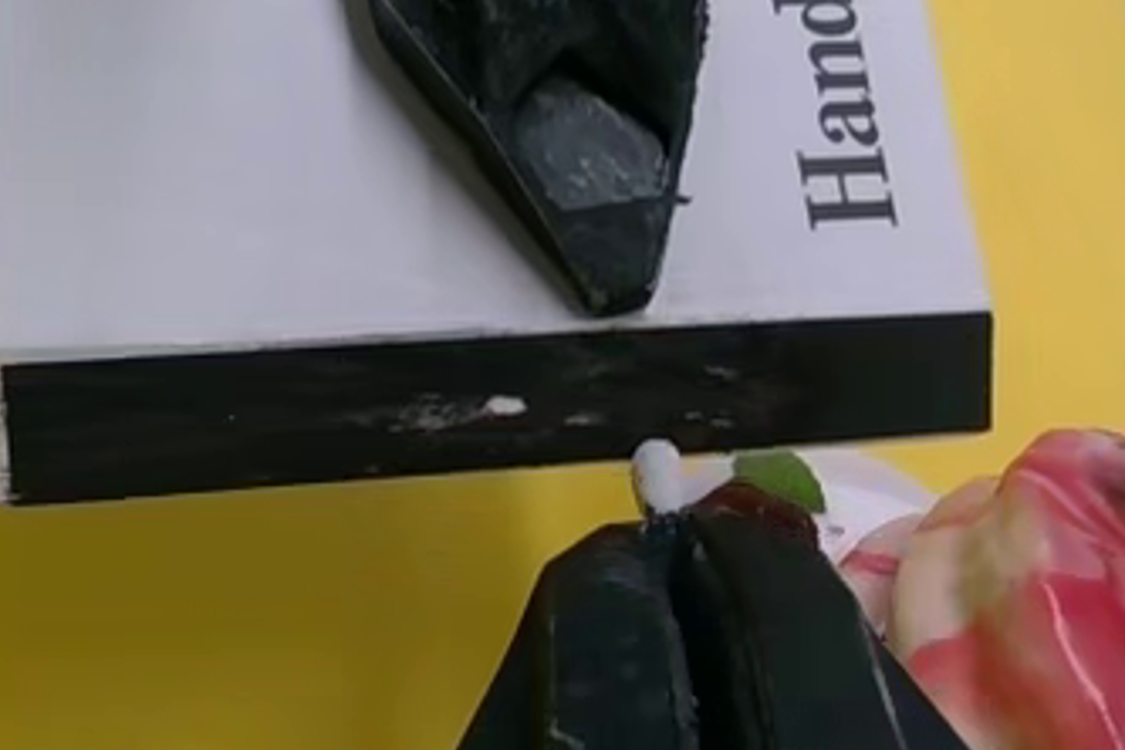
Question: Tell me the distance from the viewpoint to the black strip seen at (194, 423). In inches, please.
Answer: 4.0 in

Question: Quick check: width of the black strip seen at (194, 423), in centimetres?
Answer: 1.1 cm

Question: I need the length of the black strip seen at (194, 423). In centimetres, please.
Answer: 8.3 cm

